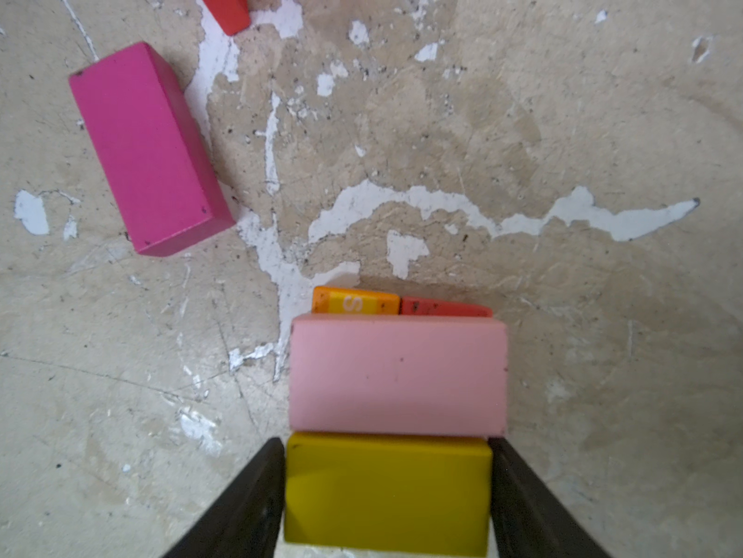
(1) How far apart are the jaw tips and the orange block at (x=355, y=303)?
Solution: about 44 millimetres
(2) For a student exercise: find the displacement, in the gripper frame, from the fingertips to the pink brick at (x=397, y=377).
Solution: 5 millimetres right, 26 millimetres up and 4 millimetres forward
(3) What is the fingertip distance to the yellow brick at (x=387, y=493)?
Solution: about 10 millimetres
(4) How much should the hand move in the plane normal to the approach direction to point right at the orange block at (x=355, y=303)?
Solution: 8 millimetres left and 35 millimetres up
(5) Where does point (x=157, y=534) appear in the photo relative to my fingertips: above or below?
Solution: below
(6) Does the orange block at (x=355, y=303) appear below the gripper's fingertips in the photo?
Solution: no
